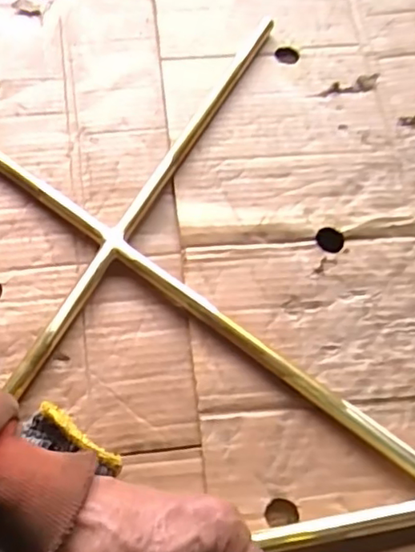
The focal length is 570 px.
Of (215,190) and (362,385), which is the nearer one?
(362,385)

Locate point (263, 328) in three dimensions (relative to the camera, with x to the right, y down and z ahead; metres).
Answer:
(0.044, 0.043, 0.483)

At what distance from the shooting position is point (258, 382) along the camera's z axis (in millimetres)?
462

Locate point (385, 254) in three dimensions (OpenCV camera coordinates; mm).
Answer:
(153, -20, 523)

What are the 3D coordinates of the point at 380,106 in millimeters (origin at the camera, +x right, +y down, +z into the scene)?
(168, -168, 585)

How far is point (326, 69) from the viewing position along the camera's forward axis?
59.9 cm

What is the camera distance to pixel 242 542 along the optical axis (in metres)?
0.292

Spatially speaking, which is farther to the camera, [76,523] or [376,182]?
[376,182]

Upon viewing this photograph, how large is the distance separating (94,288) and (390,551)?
29.6 centimetres

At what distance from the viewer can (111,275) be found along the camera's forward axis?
488 mm

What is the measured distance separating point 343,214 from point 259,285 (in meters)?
0.105

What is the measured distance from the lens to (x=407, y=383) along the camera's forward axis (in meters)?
0.476

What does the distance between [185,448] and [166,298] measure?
4.78 inches

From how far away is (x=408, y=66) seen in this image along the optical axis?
0.602 metres

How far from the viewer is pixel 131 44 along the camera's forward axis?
59.6 centimetres

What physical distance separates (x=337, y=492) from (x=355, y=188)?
0.878ft

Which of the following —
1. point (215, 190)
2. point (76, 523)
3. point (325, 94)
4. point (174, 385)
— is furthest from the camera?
point (325, 94)

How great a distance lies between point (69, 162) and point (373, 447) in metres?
0.359

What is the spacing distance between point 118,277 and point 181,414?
0.127 m

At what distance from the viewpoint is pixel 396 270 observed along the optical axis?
0.519m

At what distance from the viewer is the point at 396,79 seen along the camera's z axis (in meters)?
0.596

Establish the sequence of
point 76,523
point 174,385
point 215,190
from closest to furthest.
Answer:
point 76,523, point 174,385, point 215,190

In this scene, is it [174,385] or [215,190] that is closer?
[174,385]
